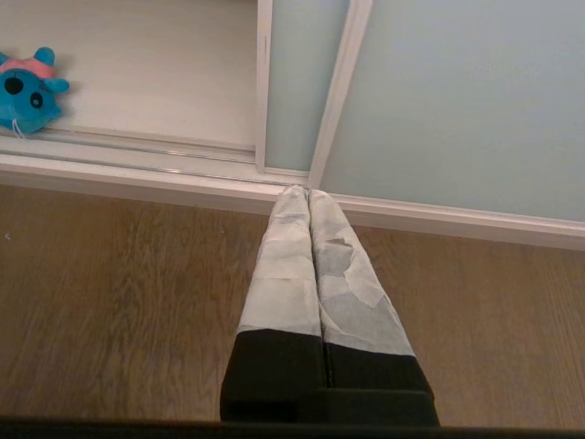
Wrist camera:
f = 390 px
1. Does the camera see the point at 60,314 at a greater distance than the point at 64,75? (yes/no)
no
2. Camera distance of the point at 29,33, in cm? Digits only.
84.4
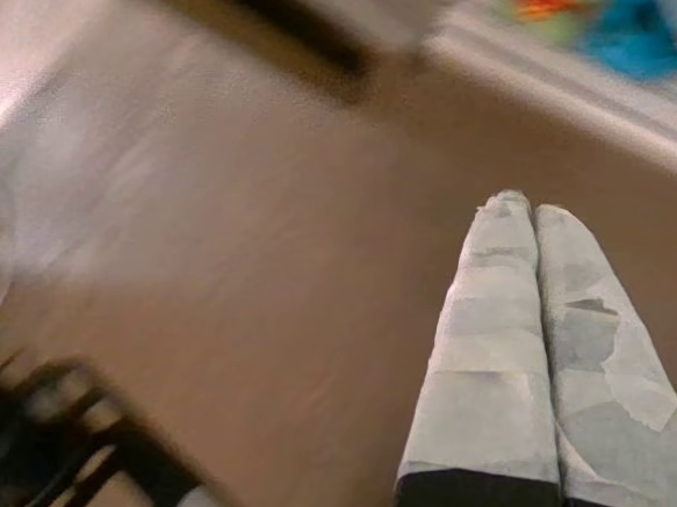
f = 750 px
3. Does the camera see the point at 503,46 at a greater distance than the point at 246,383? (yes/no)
no
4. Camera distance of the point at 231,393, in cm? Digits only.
127.4
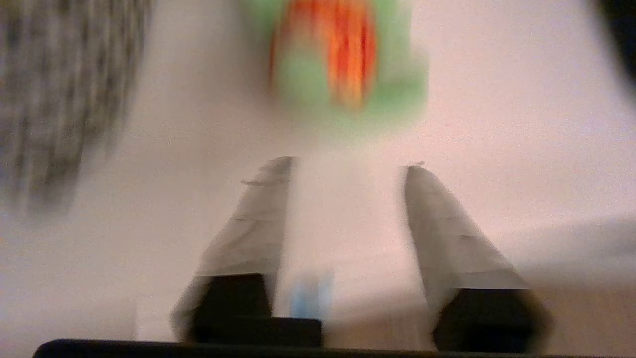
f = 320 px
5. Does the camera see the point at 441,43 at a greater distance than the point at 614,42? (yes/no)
no
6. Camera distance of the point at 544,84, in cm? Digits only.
32.3
